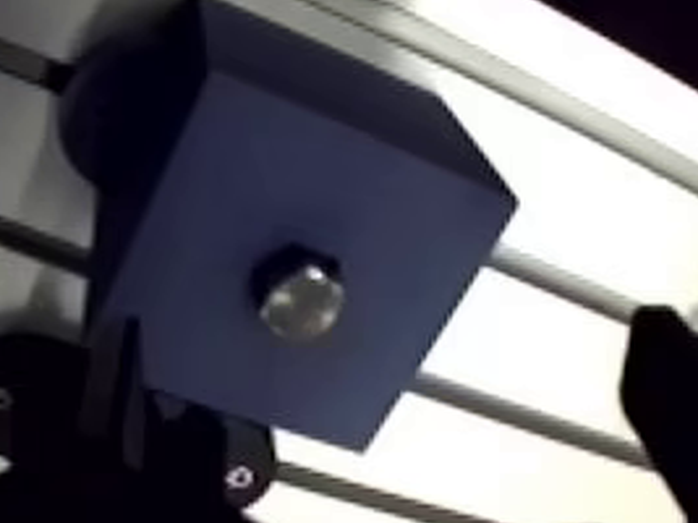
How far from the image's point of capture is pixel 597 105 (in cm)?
28.9

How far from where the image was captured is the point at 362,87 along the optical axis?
0.783 feet

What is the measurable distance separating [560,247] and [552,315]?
0.025 meters

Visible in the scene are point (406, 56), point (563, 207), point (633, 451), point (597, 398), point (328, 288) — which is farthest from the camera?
point (633, 451)

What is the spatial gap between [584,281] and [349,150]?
14.3cm

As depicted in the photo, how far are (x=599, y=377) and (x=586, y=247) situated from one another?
0.053m

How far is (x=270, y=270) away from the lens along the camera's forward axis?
213 millimetres

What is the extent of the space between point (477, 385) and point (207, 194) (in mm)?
154

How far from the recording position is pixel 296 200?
20.9 centimetres

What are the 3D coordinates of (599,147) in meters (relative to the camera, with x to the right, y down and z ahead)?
(0.076, -0.033, 0.295)

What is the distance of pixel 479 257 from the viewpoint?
22.4cm

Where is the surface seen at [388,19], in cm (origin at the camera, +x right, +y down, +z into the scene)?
(1.2, -6.6, 27.2)

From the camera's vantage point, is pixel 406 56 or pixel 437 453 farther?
pixel 437 453

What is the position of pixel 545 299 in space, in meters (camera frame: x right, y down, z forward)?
(0.063, 0.012, 0.318)

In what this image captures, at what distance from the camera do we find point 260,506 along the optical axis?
0.343m

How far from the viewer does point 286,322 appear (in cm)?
21.6

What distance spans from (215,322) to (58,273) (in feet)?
0.286

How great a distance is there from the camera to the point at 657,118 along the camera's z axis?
11.56 inches

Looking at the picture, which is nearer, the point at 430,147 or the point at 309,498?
the point at 430,147

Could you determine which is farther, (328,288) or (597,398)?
(597,398)

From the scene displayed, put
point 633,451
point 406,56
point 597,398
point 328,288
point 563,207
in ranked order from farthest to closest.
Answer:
point 633,451 > point 597,398 > point 563,207 > point 406,56 > point 328,288

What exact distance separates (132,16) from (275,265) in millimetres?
87

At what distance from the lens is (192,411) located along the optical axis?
307 mm
